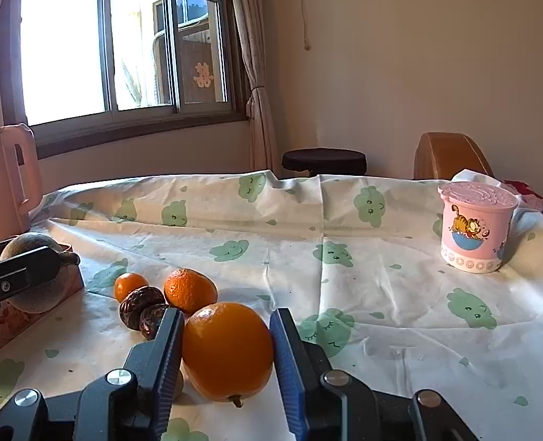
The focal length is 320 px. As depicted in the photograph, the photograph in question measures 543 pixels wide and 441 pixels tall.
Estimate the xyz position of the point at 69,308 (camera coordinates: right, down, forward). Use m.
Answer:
(-0.196, 0.087, 0.256)

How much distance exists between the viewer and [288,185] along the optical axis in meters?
0.47

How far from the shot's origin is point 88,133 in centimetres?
128.6

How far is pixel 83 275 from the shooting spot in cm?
32.3

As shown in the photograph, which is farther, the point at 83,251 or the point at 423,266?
the point at 83,251

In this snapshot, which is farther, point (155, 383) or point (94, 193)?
point (94, 193)

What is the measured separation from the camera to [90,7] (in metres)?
1.20

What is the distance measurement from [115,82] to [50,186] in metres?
0.67

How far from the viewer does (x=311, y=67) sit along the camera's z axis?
240.1 centimetres

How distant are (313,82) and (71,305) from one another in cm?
255.8

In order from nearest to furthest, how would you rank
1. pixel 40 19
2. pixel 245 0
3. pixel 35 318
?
pixel 35 318, pixel 40 19, pixel 245 0

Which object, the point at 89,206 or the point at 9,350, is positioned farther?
the point at 89,206

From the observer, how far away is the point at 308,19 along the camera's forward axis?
2252mm

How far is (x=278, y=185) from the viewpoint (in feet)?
1.55

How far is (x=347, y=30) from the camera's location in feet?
7.08

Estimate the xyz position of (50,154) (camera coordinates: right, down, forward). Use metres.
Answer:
(-0.950, -0.303, 1.118)

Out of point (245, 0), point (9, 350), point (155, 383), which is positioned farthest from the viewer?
point (245, 0)

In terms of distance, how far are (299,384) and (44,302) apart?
14.7 cm

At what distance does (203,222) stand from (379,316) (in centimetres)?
29.2

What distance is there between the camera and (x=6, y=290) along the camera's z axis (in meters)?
0.11

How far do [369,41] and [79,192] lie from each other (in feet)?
7.85

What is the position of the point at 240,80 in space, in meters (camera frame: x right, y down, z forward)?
(-0.219, -1.106, 2.327)

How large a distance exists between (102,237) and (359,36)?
8.076ft
